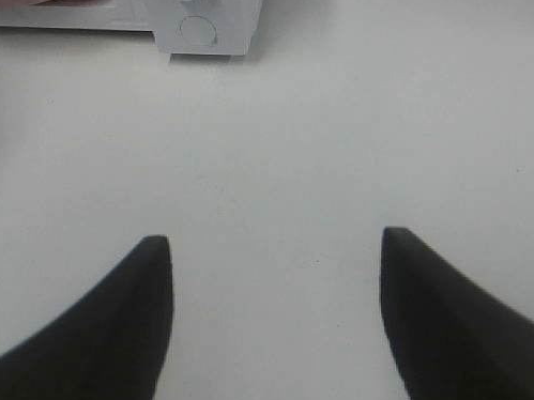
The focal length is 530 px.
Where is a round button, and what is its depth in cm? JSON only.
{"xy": [198, 31], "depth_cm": 49.7}
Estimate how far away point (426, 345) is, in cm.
9.4
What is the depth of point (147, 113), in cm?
49.0
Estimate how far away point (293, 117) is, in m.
0.480
